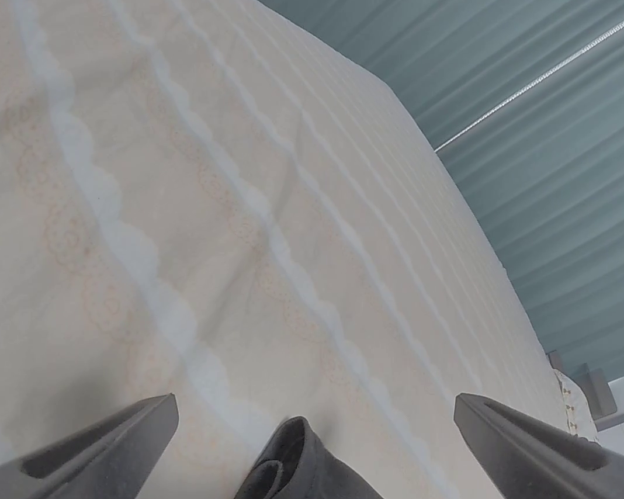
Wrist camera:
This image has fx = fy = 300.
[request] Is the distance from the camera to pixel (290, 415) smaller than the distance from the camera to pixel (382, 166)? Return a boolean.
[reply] true
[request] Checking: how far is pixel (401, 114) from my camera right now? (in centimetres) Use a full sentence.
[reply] As far as I can tell, pixel (401, 114) is 91.6 cm from the camera.
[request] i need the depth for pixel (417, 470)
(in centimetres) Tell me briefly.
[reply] Measured from the camera, pixel (417, 470) is 16.2 cm away.
